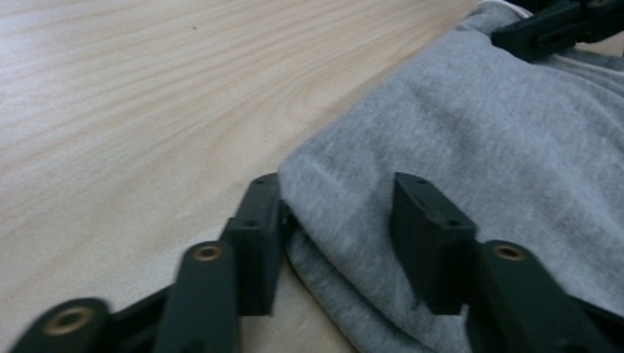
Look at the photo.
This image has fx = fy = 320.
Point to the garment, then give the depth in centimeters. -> column 479, row 125, 13.5 cm
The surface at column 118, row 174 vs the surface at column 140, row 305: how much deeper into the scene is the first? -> 5.0 cm.
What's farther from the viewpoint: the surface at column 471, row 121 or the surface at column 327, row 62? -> The surface at column 327, row 62.
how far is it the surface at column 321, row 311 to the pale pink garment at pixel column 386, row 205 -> Not visible.
